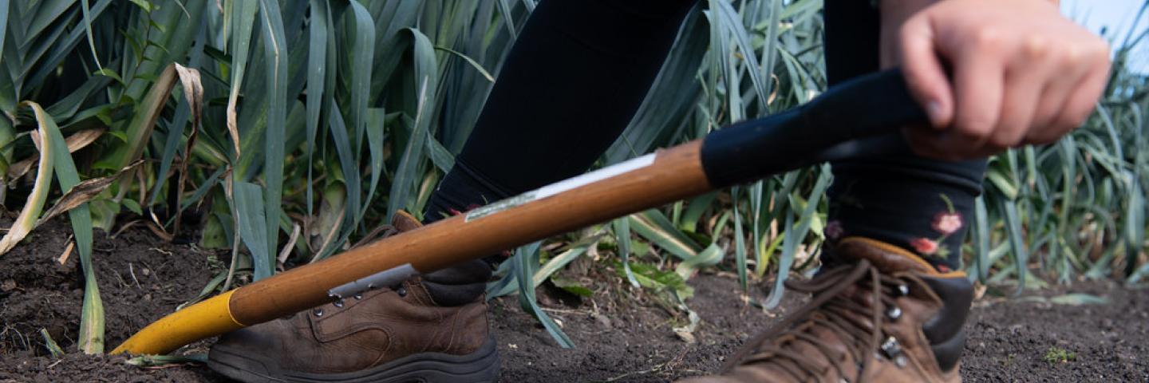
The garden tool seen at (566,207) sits 100.5 centimetres from the camera.
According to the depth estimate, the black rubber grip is 91.5 centimetres from the camera.
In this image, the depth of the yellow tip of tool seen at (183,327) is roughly 127.3 centimetres.
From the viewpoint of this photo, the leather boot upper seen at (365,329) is 130.5 centimetres away.
